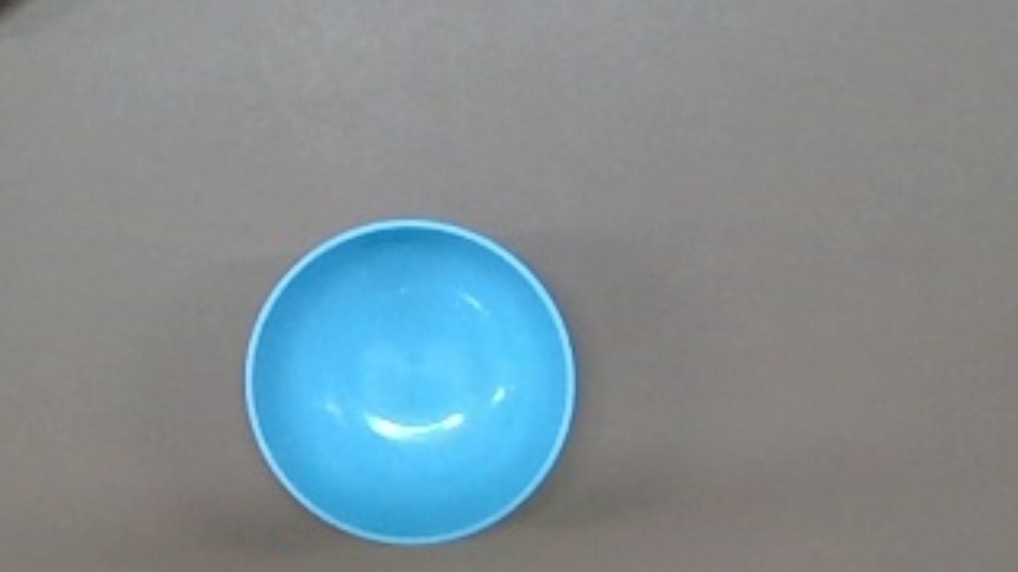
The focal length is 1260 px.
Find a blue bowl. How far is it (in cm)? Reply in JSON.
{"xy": [408, 353], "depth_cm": 54.5}
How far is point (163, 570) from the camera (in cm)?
58.4
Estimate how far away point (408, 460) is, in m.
0.552
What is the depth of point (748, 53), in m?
0.534
